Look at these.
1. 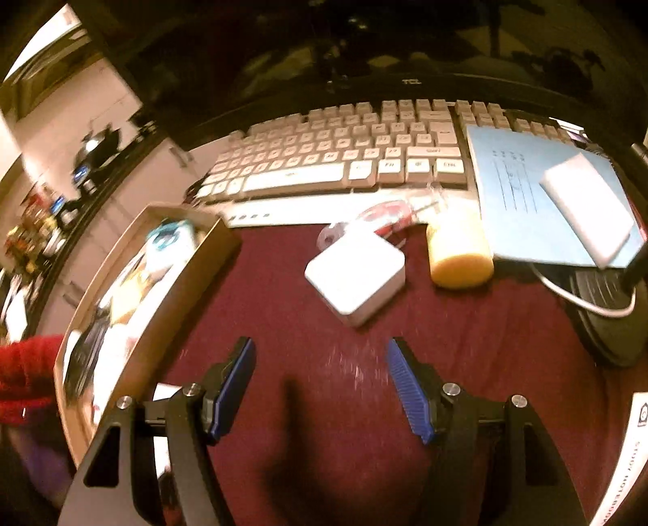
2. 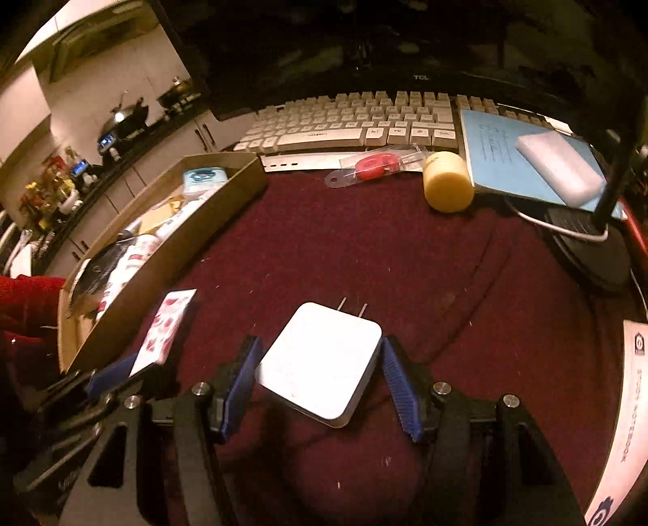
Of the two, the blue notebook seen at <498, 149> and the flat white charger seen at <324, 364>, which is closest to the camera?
the flat white charger

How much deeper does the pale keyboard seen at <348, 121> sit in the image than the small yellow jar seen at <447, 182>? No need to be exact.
approximately 100 millimetres

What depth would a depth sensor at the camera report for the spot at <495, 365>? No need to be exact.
approximately 101 millimetres

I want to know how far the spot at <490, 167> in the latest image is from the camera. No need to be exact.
approximately 155 millimetres

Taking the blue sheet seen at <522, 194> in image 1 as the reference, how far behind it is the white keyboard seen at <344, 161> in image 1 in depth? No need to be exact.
approximately 79 millimetres

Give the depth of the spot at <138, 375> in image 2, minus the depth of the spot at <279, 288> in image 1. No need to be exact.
-76 millimetres

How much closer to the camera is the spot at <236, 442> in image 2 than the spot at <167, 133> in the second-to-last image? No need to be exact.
193 millimetres

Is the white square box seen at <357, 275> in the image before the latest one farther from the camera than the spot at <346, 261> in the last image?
no

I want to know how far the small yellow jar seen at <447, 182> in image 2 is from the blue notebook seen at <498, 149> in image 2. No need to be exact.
approximately 82 millimetres

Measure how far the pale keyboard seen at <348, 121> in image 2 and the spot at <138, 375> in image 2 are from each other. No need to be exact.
approximately 313 millimetres

